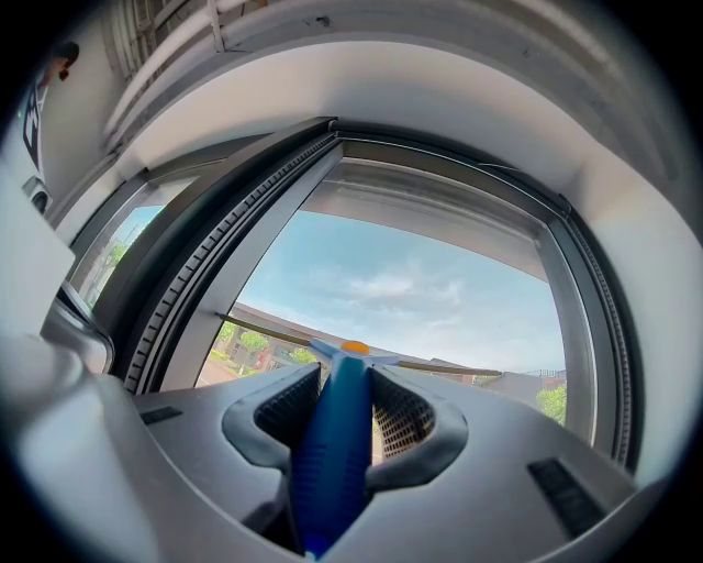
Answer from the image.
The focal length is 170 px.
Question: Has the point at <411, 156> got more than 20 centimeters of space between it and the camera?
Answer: yes

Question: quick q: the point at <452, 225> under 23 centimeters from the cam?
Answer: no

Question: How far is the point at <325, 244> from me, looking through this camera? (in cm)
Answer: about 43.3 centimeters

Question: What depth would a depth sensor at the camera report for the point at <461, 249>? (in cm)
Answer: about 40.2 centimeters

